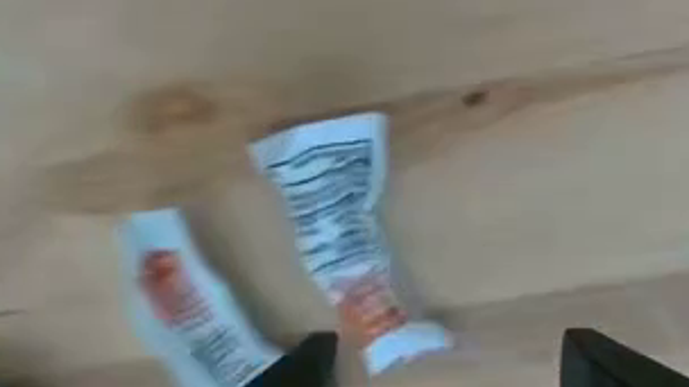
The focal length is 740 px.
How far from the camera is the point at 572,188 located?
141mm

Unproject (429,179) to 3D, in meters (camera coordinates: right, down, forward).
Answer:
(0.017, -0.003, 0.142)

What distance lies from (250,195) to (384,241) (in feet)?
0.092

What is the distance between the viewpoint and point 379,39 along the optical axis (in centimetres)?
13.2

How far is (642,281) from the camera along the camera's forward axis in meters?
0.149

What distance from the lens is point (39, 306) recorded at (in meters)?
0.157

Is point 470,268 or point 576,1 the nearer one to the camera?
point 576,1

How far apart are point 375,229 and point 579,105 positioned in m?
0.045

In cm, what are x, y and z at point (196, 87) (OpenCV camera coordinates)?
(-2.7, -1.9, 13.7)

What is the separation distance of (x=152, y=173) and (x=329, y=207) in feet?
0.114

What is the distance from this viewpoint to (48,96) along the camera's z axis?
13.9cm

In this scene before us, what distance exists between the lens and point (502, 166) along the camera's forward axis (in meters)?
0.140

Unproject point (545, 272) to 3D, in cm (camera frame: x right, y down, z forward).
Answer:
(4.1, 1.6, 14.9)

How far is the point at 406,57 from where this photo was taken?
0.133m

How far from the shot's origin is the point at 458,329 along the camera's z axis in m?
0.155

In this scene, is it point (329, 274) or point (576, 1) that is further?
point (329, 274)

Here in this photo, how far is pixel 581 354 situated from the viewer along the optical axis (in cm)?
9.4

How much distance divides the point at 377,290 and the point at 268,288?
2.3 centimetres

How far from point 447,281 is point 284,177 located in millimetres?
40

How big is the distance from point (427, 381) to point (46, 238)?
8.6cm
